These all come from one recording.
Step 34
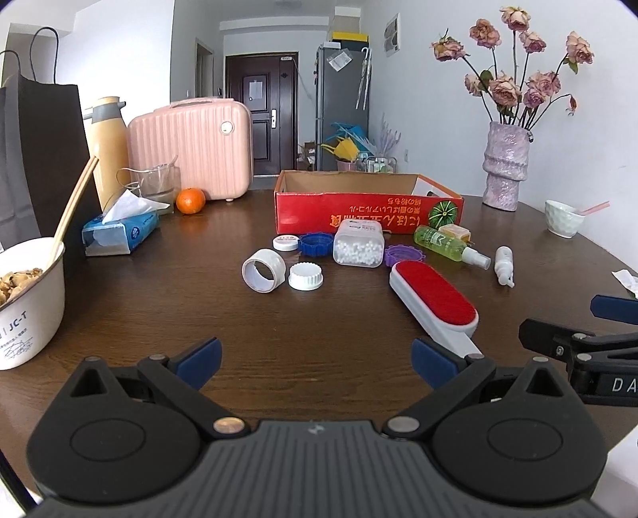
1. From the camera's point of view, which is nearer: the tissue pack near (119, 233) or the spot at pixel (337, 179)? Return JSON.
{"answer": "tissue pack near (119, 233)"}
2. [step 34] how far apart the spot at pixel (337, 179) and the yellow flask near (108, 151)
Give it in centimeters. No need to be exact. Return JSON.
{"answer_cm": 58}
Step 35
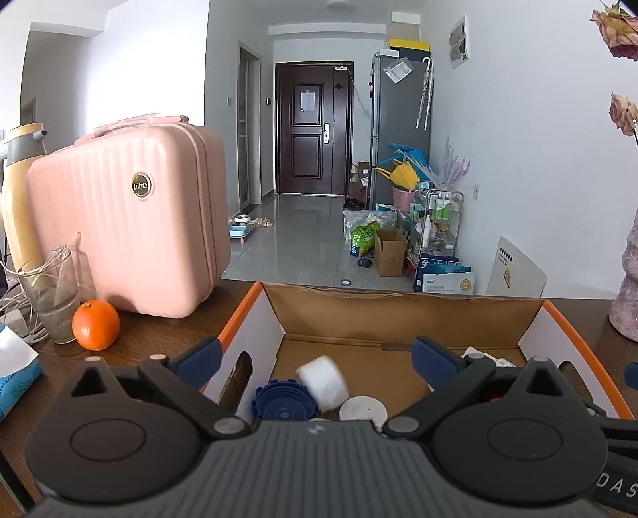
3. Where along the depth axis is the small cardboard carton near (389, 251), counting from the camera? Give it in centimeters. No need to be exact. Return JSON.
{"answer_cm": 206}
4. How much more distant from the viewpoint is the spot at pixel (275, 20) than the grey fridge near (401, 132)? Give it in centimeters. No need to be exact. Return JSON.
{"answer_cm": 56}
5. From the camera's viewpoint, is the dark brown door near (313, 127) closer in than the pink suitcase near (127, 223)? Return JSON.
{"answer": false}
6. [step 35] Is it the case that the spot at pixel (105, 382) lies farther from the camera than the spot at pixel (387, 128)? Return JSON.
{"answer": false}
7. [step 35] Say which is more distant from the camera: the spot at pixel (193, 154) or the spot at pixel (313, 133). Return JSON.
{"answer": "spot at pixel (313, 133)"}
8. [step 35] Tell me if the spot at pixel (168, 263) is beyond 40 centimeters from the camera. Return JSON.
{"answer": false}
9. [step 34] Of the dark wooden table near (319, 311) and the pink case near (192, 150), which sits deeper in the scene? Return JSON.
{"answer": "pink case"}
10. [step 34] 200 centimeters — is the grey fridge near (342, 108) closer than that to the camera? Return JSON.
{"answer": false}
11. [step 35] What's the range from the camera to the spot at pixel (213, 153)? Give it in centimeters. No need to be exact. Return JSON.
{"answer_cm": 33}
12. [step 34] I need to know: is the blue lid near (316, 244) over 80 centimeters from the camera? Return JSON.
{"answer": false}
